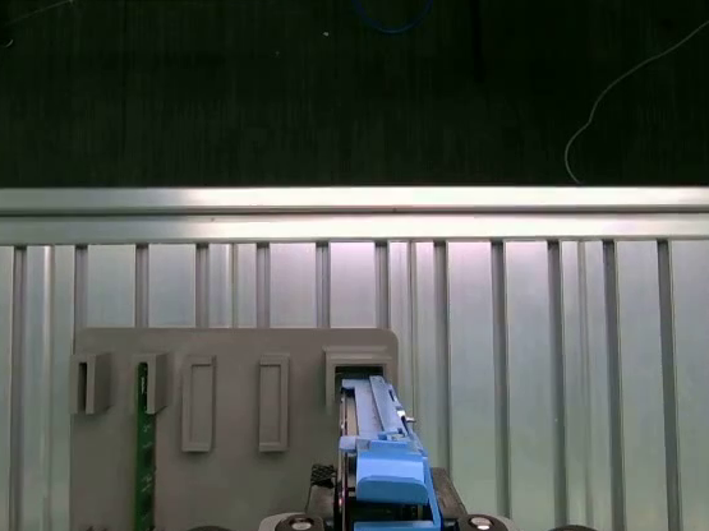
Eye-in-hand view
the spot at <662, 83> / the spot at <395, 199> distance (m) ... 1.222
camera depth of the spot at <567, 116> (m) ... 1.207
the spot at <55, 4> depth from viewpoint (m) ... 1.133
which farther the spot at <662, 83> or the spot at <132, 221> ... spot at <662, 83>
the spot at <276, 127>/the spot at <556, 511> closer to camera ... spot at <556, 511>
lens-to-spot at <395, 199> distance (m) ... 0.342
